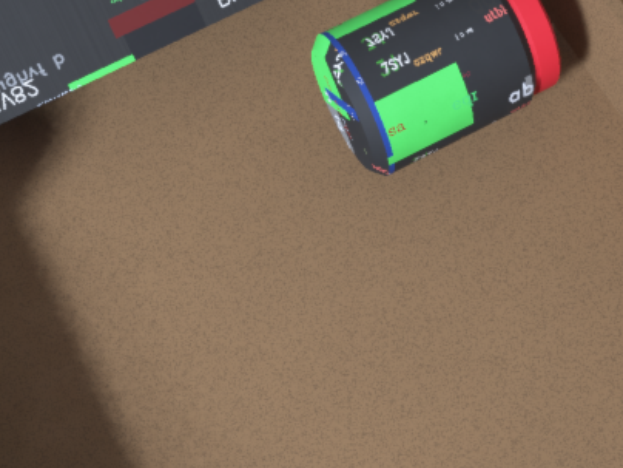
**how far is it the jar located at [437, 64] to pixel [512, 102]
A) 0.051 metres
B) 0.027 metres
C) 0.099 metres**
A)

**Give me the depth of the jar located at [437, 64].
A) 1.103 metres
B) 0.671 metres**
B)

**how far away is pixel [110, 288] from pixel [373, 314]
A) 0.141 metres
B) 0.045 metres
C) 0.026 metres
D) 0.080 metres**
A)

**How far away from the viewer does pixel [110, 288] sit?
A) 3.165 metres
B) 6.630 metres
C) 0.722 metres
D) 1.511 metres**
C)

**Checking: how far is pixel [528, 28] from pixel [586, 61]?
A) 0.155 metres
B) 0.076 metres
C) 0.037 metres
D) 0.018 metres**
B)

